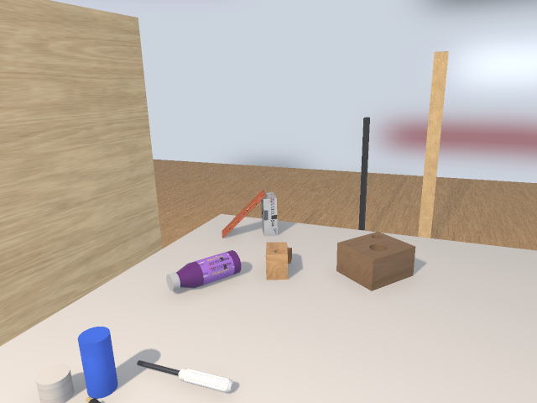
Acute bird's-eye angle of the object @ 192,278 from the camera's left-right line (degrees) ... 37 deg
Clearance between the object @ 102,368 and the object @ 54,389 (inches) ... 0.6 in
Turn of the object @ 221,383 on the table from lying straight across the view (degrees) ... 20 deg
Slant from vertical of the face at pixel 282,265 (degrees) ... 0 deg
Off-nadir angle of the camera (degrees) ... 74 deg
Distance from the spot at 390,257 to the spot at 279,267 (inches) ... 7.8 in
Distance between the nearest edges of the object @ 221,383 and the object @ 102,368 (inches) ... 1.1 in
